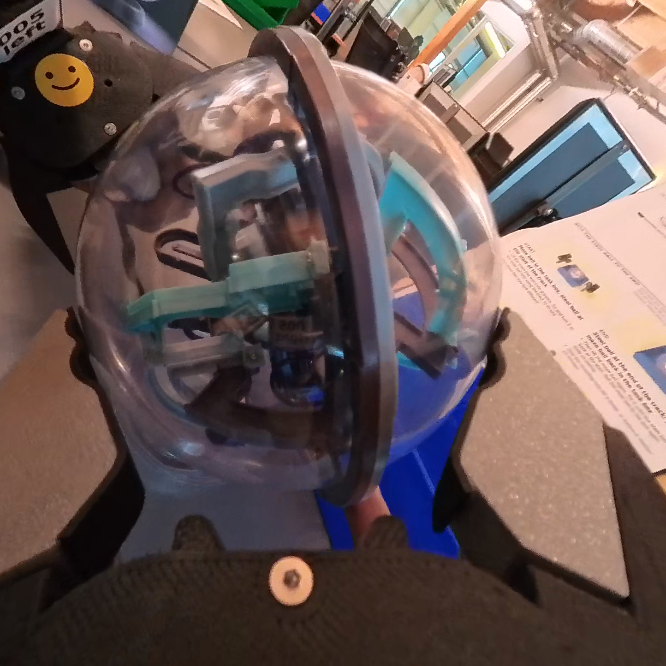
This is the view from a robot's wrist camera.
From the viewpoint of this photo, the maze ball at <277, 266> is 8.6 centimeters away.
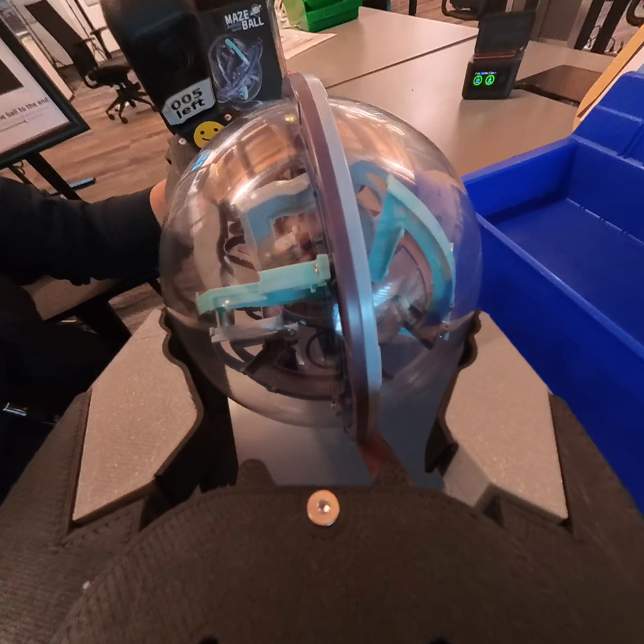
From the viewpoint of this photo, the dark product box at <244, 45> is 47.9 centimeters away.
